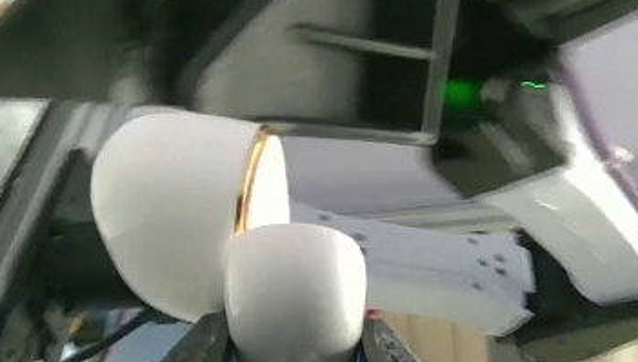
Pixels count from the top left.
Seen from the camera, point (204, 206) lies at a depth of 121 mm.
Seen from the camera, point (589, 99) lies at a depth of 814 mm.
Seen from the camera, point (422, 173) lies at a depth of 855 mm.
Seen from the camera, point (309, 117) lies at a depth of 194 mm.
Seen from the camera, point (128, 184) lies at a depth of 123 mm.
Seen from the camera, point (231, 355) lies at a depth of 127 mm.
